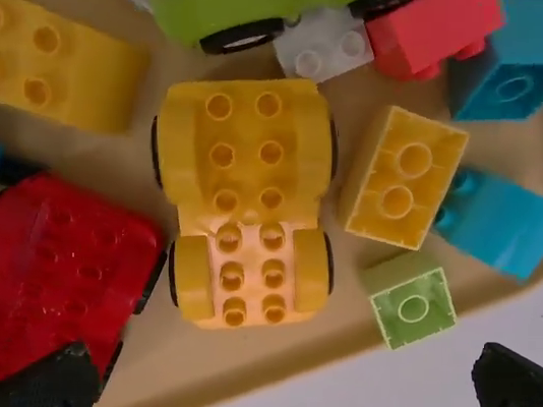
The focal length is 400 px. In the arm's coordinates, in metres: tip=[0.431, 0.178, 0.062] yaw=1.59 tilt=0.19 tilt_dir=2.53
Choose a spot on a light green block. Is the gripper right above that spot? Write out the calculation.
Light green block: pixel (407, 288)
Spot straight below the gripper: (265, 266)
Error right in the picture ≈ 0.060 m
Error up in the picture ≈ -0.015 m
Picture right, in the arm's axes = (cos(yaw), sin(yaw)) = (cos(1.59), sin(1.59)) = (-0.019, 1.000)
Picture up, in the arm's axes = (-sin(yaw), cos(yaw)) = (-1.000, -0.019)
Move = error right × picture right + error up × picture up = 0.060 × (-0.019, 1.000) + (-0.015) × (-1.000, -0.019) = (0.014, 0.060) m
Target = tip + move = (0.431, 0.178) + (0.014, 0.060) = (0.445, 0.238) m
Distance to move = √(0.014² + 0.060²) = 0.062 m
Lined up (within 0.02 m)? 0.062 ≥ 0.02, so no
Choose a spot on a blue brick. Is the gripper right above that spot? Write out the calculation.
Blue brick: pixel (533, 55)
Spot straight below the gripper: (265, 266)
Error right in the picture ≈ 0.087 m
Error up in the picture ≈ 0.074 m
Picture right, in the arm's axes = (cos(yaw), sin(yaw)) = (cos(1.59), sin(1.59)) = (-0.019, 1.000)
Picture up, in the arm's axes = (-sin(yaw), cos(yaw)) = (-1.000, -0.019)
Move = error right × picture right + error up × picture up = 0.087 × (-0.019, 1.000) + 0.074 × (-1.000, -0.019) = (-0.076, 0.086) m
Target = tip + move = (0.431, 0.178) + (-0.076, 0.086) = (0.355, 0.264) m
Distance to move = √((-0.076)² + 0.086²) = 0.115 m
Lined up (within 0.02 m)? 0.115 ≥ 0.02, so no
